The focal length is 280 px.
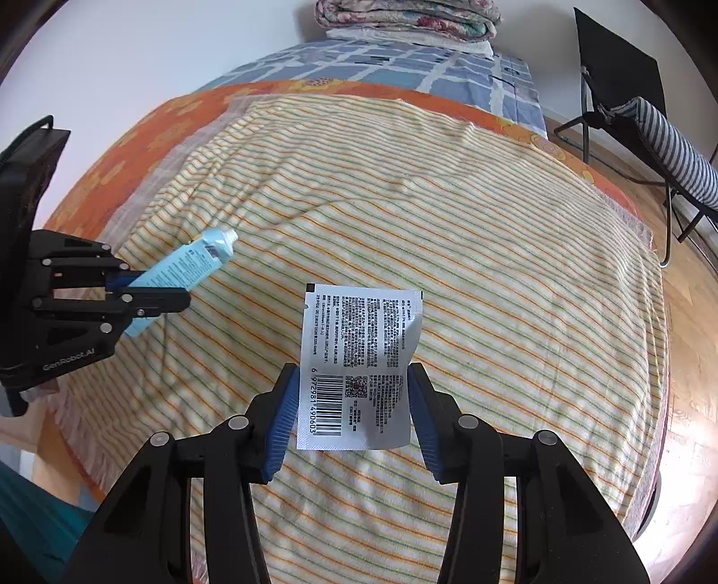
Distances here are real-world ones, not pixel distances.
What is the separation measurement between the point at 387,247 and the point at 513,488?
0.17 meters

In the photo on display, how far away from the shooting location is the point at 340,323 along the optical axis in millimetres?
130

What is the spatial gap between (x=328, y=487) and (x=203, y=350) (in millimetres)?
111

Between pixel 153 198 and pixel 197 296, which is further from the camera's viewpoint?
pixel 153 198

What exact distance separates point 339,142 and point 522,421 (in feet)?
0.92

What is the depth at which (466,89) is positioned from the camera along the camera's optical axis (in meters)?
0.41

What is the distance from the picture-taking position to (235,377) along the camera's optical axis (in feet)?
0.48

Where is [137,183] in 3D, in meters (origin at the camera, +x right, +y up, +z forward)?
(-0.316, 0.168, 0.286)

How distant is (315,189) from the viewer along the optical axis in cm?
21.3

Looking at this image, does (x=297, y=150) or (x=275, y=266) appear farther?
(x=297, y=150)

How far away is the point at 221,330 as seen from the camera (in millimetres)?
162

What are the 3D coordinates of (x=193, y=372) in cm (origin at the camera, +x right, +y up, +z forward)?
(-10.0, -4.6, 14.9)

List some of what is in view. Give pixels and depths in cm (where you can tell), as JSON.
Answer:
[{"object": "striped cushion", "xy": [663, 134]}, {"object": "blanket", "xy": [448, 224], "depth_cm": 19.2}, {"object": "silver-white sachet", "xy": [359, 354], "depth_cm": 12.5}]

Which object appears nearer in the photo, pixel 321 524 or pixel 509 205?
pixel 321 524

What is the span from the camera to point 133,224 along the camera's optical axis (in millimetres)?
223

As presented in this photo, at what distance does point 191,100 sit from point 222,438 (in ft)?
2.48

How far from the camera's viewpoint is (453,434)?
0.07 metres

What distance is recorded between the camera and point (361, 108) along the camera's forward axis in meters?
0.28
